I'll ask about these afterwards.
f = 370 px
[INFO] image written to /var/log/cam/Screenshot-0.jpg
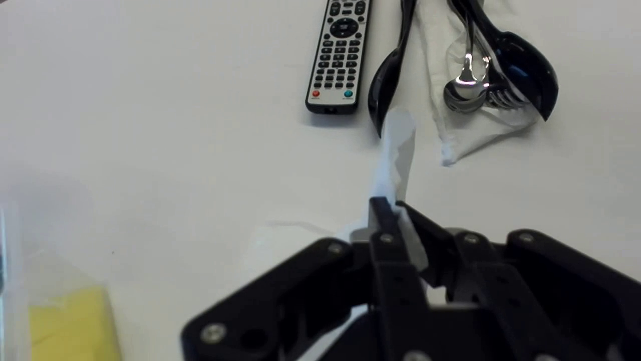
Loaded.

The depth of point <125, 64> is 453 mm.
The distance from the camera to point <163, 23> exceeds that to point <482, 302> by 393 mm.
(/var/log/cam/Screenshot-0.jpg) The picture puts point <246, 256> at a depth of 304 mm.
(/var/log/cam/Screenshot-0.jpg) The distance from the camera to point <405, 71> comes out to 376 mm.
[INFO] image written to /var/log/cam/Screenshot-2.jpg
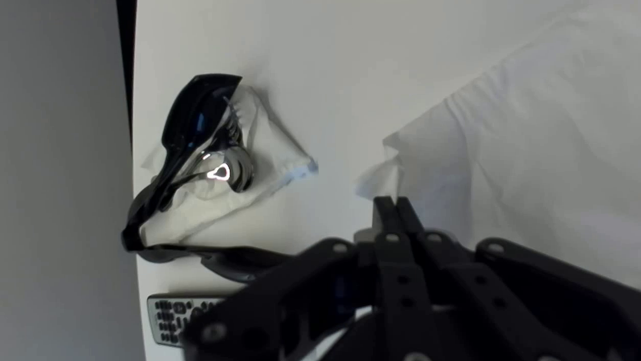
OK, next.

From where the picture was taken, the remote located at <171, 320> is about 376 mm away.
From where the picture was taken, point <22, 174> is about 1307 mm away.
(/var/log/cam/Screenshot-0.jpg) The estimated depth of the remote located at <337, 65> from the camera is 366 mm.
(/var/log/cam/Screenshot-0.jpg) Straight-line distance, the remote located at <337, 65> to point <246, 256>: 203 mm.
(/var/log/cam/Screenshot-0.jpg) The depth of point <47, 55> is 486 mm.
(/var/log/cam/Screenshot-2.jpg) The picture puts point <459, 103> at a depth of 191 mm.
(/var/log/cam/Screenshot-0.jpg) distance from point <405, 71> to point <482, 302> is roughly 323 mm
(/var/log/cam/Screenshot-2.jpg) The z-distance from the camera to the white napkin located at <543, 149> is 170 mm.
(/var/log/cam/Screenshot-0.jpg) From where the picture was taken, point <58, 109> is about 431 mm away.
